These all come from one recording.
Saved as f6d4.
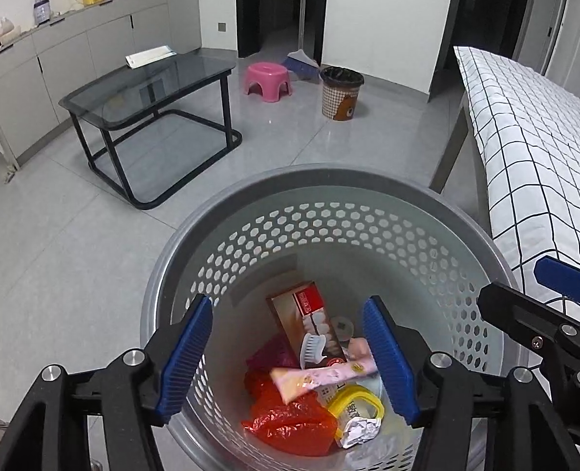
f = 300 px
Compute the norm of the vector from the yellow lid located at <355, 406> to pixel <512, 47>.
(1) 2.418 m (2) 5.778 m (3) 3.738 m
3
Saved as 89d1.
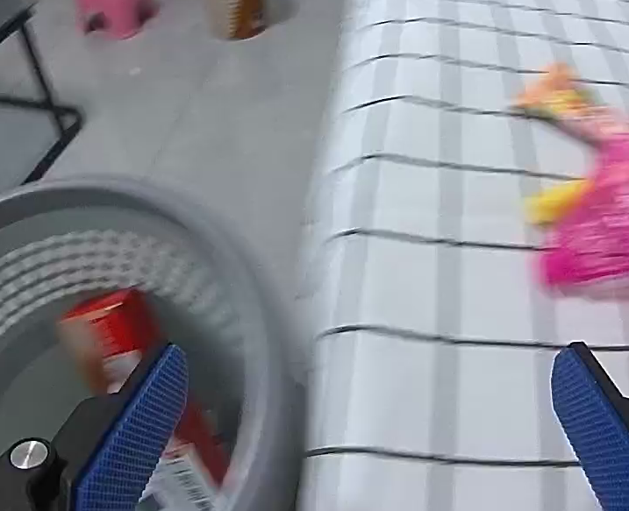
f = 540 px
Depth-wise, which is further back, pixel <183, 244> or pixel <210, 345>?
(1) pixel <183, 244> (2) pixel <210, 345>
2
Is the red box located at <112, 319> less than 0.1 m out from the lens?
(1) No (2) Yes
1
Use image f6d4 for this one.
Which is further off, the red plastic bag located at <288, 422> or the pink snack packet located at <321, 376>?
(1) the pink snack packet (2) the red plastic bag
1
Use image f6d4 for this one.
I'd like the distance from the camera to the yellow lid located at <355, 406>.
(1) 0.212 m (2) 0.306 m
2
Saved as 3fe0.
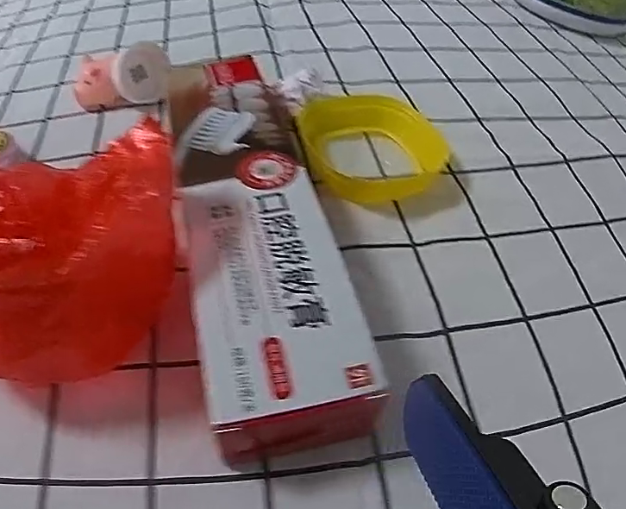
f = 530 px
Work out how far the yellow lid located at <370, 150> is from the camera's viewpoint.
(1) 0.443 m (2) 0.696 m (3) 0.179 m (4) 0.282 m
4
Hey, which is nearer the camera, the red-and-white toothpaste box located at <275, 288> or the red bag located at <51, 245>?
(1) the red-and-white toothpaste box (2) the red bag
2
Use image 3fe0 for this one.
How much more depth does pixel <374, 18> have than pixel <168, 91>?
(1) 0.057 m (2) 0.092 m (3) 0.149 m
3
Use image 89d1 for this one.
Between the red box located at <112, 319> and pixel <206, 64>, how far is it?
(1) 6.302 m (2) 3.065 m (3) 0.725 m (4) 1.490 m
4
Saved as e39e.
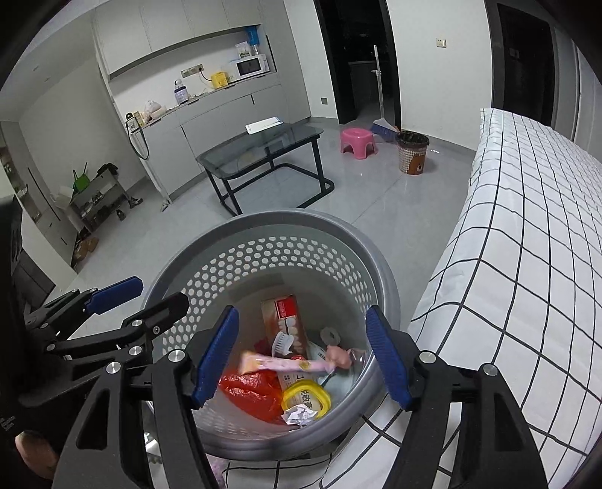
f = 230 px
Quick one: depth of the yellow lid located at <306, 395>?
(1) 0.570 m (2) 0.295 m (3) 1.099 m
2
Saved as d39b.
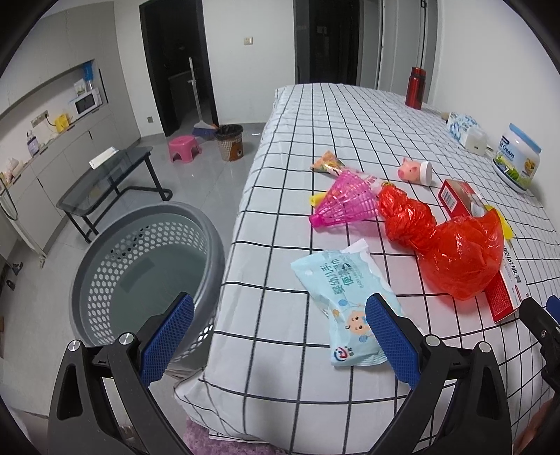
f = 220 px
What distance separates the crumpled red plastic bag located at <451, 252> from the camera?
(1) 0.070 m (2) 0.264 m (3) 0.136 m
3
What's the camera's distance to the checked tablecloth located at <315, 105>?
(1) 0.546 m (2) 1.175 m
1
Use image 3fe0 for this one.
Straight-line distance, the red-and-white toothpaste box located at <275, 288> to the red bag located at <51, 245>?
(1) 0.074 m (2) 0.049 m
1
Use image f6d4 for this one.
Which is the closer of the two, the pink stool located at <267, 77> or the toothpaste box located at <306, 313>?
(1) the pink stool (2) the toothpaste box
2
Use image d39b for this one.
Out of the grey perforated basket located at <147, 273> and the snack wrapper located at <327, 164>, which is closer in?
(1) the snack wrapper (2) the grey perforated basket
1
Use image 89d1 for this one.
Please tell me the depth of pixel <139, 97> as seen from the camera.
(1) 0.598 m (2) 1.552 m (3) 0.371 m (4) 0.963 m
2
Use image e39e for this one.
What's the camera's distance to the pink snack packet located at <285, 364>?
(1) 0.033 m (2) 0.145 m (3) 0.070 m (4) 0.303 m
4
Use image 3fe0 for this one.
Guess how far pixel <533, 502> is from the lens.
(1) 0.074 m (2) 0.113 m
1
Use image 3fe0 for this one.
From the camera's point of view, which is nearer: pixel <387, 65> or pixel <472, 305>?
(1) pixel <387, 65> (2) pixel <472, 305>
2
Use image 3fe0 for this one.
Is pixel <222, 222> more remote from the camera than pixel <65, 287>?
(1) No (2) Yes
2
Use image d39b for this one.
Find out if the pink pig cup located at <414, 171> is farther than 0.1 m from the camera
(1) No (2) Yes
2
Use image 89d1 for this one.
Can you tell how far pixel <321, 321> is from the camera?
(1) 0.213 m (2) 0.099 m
1
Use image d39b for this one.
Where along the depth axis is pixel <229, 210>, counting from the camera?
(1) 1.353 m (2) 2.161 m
1
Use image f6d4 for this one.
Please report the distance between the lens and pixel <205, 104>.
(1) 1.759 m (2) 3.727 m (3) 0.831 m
1
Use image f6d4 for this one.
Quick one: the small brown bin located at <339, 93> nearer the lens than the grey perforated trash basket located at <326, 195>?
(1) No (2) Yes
1
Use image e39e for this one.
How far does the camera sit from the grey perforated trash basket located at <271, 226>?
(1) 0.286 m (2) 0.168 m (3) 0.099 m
1
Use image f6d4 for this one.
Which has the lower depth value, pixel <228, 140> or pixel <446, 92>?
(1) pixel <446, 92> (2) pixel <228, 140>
2
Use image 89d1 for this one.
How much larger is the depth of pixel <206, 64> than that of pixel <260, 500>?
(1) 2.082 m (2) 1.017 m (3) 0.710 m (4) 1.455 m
4
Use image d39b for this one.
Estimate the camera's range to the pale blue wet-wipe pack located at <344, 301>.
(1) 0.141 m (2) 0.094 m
1
